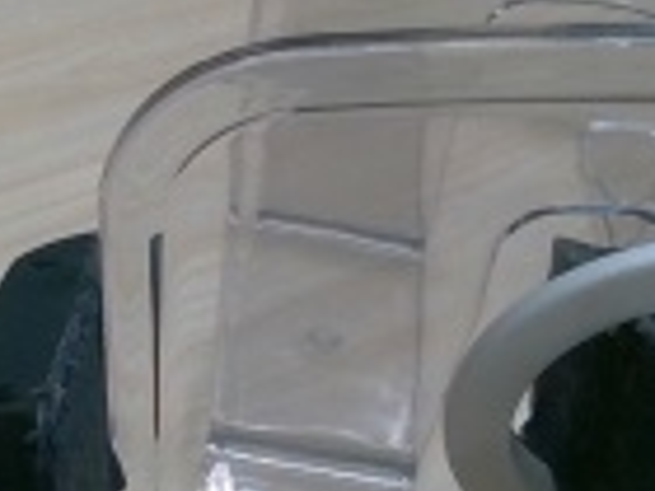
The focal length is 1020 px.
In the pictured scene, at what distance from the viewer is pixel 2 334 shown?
8.1 cm

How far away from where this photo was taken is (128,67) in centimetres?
34.9

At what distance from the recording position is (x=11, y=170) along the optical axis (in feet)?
0.971

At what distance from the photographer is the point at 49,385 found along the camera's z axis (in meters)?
0.075

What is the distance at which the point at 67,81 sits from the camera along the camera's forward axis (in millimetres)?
338

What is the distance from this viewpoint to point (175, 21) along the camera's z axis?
379mm

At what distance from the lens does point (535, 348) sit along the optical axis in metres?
0.090
